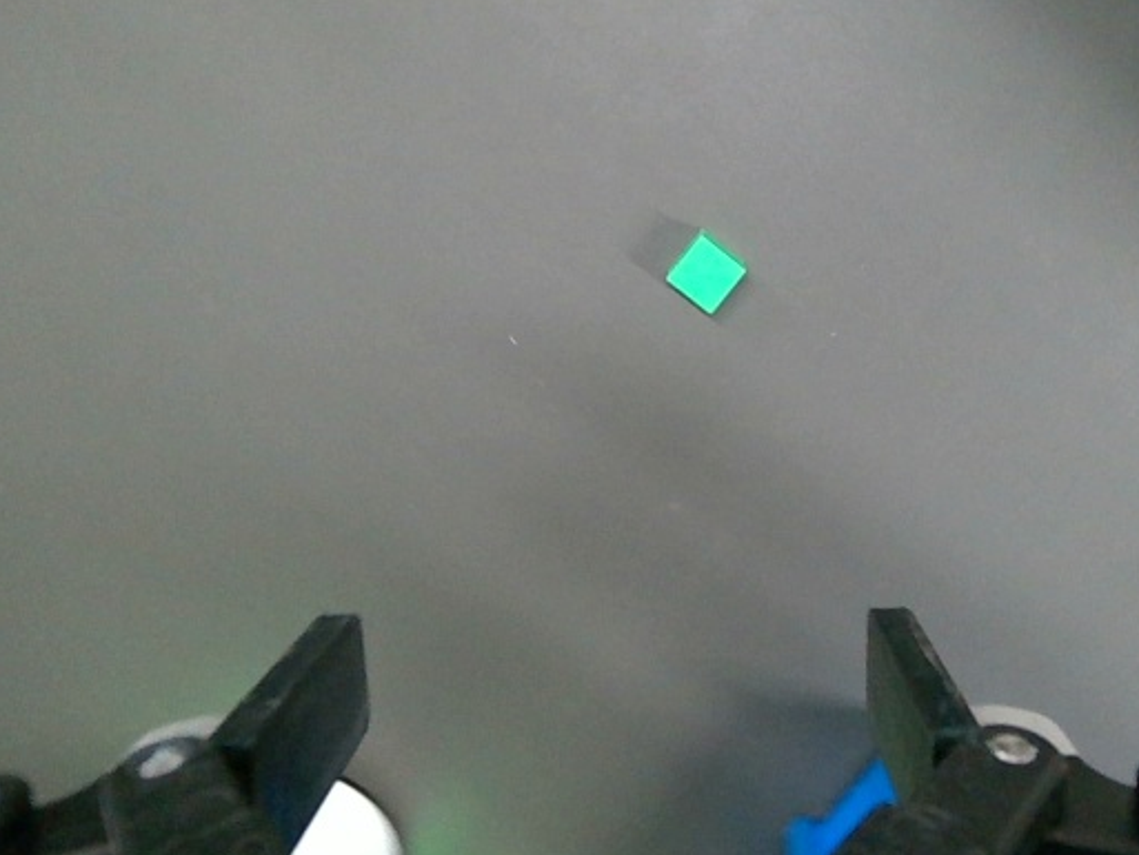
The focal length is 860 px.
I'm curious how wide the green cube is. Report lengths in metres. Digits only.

0.04

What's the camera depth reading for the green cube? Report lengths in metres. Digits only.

0.52

